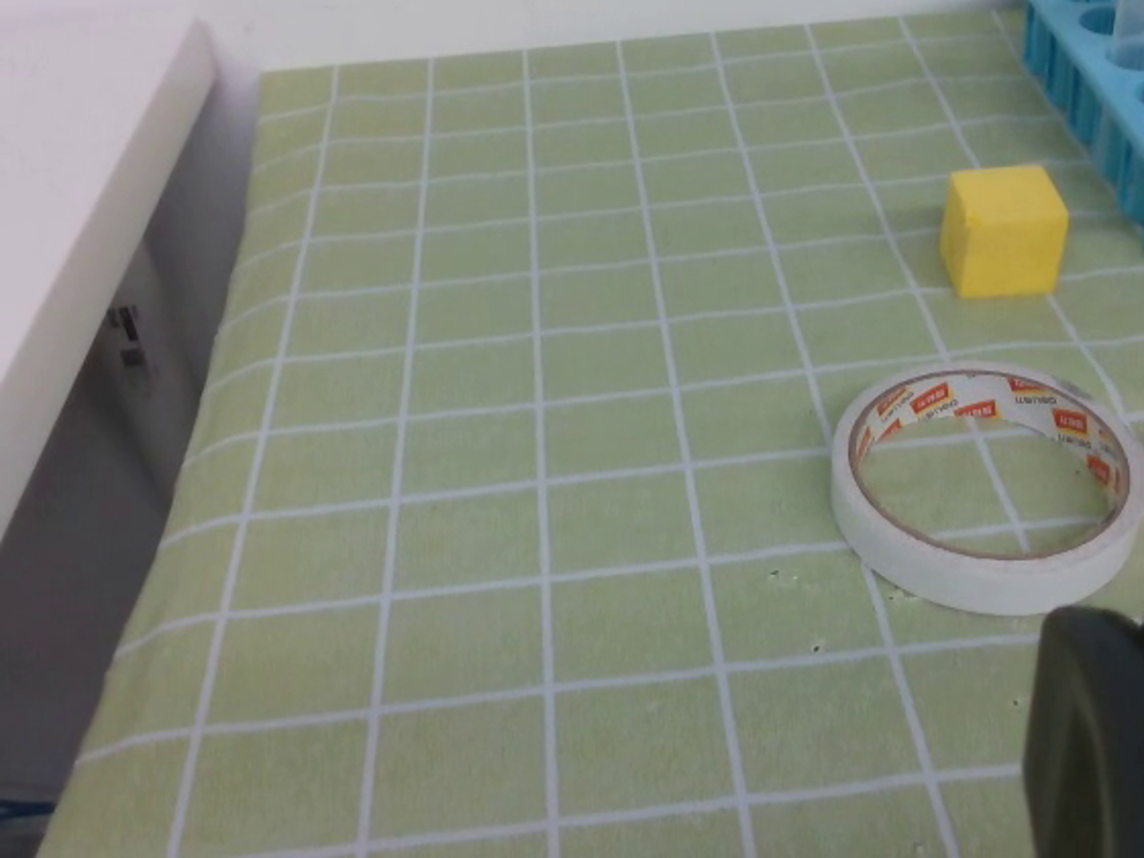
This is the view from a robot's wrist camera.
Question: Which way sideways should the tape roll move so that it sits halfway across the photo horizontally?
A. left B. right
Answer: A.

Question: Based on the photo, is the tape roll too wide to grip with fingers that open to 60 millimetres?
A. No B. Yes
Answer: B.

